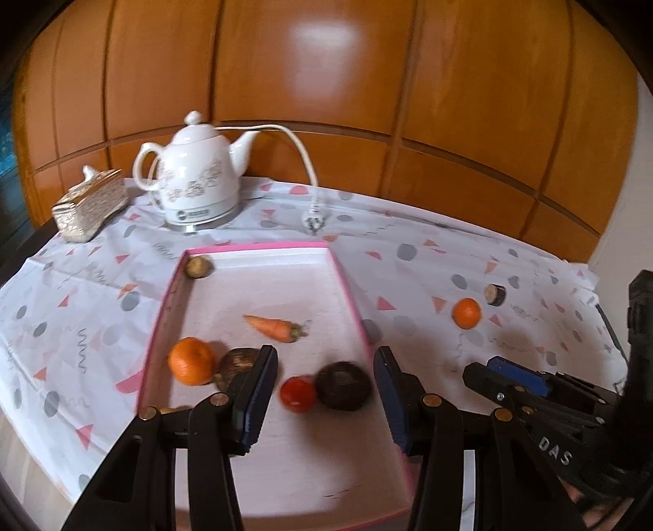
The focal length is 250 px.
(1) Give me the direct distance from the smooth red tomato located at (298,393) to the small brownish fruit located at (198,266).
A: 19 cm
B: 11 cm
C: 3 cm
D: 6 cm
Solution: A
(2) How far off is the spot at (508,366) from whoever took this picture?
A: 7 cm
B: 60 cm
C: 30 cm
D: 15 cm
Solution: D
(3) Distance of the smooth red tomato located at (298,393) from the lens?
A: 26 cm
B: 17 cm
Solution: B
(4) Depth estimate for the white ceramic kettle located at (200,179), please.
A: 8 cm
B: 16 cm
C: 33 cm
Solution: C
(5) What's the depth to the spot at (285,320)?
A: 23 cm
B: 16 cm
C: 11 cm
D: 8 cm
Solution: A
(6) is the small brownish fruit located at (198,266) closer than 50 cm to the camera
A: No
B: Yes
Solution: B
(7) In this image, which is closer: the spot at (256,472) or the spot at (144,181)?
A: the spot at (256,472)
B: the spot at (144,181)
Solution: A
